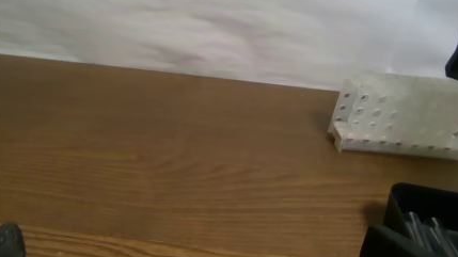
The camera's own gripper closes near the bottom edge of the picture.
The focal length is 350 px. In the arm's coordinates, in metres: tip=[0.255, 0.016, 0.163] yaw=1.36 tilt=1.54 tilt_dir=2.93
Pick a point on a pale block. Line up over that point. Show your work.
Pale block: at (413, 117)
Where the gripper would land: below the image
Offset right in the image ≈ 0.272 m
Offset up in the image ≈ 0.333 m
Image right, in the arm's axes = (cos(yaw), sin(yaw)) = (cos(1.36), sin(1.36)) = (0.209, 0.978)
Image up, in the arm's axes = (-sin(yaw), cos(yaw)) = (-0.978, 0.209)
Move = offset right × image right + offset up × image up = 0.272 × (0.209, 0.978) + 0.333 × (-0.978, 0.209) = (-0.269, 0.336) m
New position = tip + move = (0.255, 0.016) + (-0.269, 0.336) = (-0.014, 0.352) m
Distance to move = √((-0.269)² + 0.336²) = 0.430 m
Lined up to begin with (within 0.02 m)? 0.430 ≥ 0.02, so no
